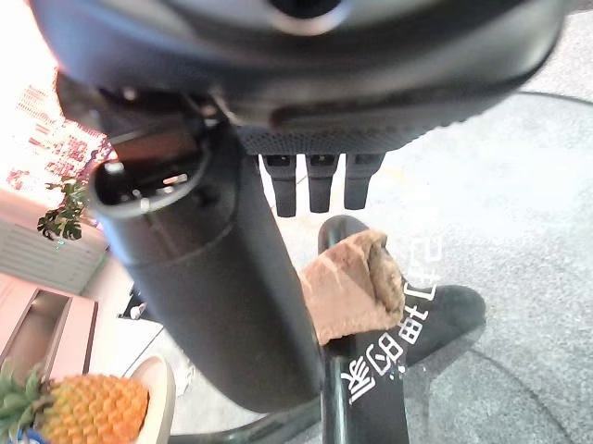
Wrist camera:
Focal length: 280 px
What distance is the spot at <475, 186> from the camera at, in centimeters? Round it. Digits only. 60
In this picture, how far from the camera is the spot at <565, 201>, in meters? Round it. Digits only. 0.47
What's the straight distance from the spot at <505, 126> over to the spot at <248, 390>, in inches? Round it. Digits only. 30
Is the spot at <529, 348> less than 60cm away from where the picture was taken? Yes.
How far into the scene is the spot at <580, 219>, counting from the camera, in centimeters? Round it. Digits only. 44
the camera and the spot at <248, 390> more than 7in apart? No.
